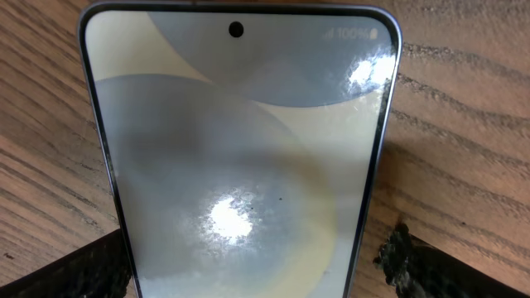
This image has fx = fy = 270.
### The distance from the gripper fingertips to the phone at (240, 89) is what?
2.2 in

